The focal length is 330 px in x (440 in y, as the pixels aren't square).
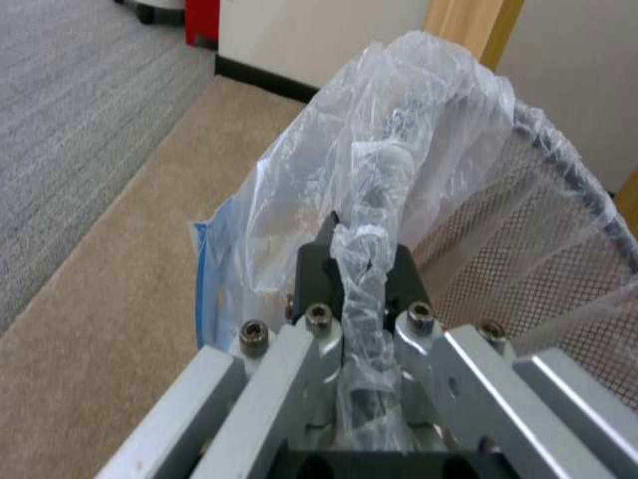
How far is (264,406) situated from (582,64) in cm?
126.9

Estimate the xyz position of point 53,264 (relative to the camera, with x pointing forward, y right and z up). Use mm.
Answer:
(501, -415, -30)

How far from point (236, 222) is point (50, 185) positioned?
659mm

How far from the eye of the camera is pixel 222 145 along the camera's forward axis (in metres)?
0.813

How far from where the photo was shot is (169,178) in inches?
27.10

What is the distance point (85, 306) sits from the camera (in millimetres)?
470

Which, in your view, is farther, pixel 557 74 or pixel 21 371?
pixel 557 74

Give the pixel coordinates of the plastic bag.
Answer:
(372, 200)

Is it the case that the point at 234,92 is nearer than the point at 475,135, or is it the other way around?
the point at 475,135

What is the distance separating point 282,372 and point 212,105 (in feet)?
3.139

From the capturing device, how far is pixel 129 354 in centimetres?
44.4

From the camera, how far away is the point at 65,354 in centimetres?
42.3

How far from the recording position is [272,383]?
7.0 centimetres

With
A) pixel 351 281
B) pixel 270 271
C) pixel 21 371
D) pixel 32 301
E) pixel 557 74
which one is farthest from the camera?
pixel 557 74

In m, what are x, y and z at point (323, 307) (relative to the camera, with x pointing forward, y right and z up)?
(0.093, 0.001, -0.015)

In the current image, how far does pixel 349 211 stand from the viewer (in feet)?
0.372

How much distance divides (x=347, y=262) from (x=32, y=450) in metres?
0.445

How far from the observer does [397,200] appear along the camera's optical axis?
0.364 feet
